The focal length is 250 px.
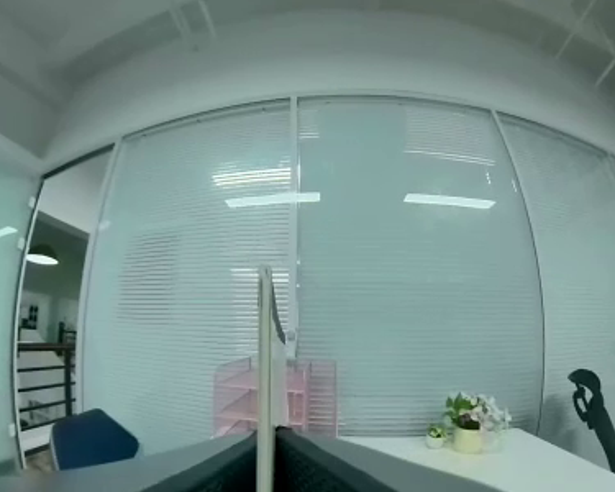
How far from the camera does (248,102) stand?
1330 millimetres

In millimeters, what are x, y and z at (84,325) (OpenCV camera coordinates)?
(-1146, 361, 928)

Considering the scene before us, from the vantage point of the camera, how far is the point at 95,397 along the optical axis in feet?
2.592

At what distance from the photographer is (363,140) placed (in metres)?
1.203

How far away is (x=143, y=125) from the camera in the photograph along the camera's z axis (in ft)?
4.484

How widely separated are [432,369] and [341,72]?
1629 mm

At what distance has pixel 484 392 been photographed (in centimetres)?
74.9

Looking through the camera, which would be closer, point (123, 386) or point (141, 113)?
point (123, 386)

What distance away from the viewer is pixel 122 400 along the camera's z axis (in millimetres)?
789

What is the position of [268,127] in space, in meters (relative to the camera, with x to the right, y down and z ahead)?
(-0.196, -0.640, 1.292)

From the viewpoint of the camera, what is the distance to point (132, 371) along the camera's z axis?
842 mm

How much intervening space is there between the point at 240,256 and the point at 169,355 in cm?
52.3

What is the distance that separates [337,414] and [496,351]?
672 mm

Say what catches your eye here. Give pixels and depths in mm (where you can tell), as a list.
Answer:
- organizer (300, 392): 498 mm
- notebook (266, 405)

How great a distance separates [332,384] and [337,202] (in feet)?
2.392

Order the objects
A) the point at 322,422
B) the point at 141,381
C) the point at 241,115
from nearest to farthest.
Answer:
1. the point at 322,422
2. the point at 141,381
3. the point at 241,115

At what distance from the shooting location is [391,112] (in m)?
1.273

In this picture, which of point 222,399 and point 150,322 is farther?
point 150,322
